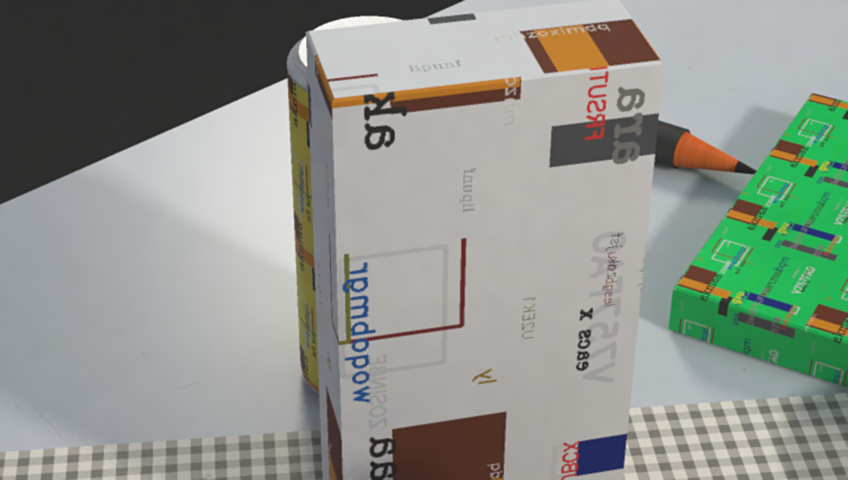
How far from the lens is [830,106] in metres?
0.751

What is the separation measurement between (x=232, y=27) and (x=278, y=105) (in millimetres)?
1375

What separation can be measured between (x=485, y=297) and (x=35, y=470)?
0.185 m

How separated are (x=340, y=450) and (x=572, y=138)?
124 mm

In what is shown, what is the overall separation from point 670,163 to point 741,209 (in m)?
0.062

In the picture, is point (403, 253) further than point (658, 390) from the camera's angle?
No

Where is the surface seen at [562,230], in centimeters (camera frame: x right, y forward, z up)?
(4.0, 49.6, 0.3)

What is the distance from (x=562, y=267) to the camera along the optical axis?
50.3 cm

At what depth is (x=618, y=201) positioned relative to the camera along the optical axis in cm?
49.4

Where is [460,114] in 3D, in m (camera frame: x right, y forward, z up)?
(0.010, 0.465, 0.034)

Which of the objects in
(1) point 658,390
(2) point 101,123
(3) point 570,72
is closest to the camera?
(3) point 570,72

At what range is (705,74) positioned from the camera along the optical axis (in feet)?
2.673

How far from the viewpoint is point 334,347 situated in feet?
1.676

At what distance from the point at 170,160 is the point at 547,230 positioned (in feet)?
0.975

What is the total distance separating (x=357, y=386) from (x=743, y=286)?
0.638ft

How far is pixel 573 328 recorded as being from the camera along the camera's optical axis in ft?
1.699

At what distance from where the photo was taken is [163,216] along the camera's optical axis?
71.7 centimetres

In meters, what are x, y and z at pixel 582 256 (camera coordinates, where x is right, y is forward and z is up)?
(0.046, 0.503, -0.005)

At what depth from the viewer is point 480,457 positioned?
53.9 cm

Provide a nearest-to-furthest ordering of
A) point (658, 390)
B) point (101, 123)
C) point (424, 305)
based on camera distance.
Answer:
point (424, 305) → point (658, 390) → point (101, 123)

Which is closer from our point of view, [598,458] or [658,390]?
[598,458]

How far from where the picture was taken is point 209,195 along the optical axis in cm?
73.0

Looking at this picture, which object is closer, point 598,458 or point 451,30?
point 451,30
